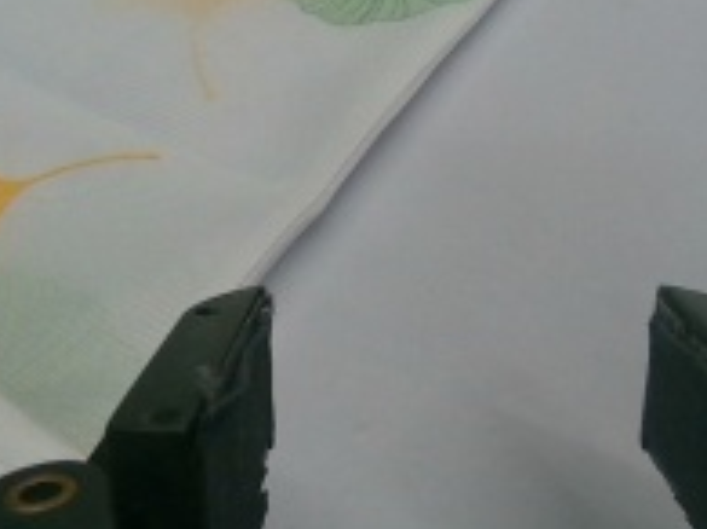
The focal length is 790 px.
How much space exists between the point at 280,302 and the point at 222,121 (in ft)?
0.165

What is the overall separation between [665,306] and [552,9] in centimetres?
11.5

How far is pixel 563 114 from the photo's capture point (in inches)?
6.59

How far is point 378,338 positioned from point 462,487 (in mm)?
31

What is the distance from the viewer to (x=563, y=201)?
155 mm

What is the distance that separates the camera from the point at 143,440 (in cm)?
6.9

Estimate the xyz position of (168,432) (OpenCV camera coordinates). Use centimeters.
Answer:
(-1.6, 1.5, 6.9)

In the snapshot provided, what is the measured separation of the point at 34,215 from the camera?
16.8cm

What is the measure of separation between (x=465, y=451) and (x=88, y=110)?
11.7cm

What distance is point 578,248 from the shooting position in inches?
5.84

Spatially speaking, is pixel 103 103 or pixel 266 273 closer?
pixel 266 273

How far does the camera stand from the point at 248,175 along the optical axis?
16.7cm

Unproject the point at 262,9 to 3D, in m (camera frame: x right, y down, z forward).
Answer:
(-0.022, -0.063, 0.199)

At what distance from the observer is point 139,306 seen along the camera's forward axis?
0.498ft

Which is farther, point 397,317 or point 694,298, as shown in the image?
point 397,317

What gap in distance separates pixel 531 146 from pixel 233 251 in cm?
6.4

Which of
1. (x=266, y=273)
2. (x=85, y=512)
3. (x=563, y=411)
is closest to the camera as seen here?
(x=85, y=512)

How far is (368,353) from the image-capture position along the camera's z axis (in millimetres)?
141

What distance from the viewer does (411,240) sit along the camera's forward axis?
0.154 meters

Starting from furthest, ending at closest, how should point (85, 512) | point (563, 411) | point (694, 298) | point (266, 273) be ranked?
point (266, 273) > point (563, 411) > point (694, 298) > point (85, 512)

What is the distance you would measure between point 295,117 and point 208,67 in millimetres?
29

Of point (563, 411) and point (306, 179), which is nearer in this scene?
point (563, 411)

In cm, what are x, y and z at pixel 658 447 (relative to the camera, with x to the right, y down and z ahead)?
(3.7, 2.2, 9.2)
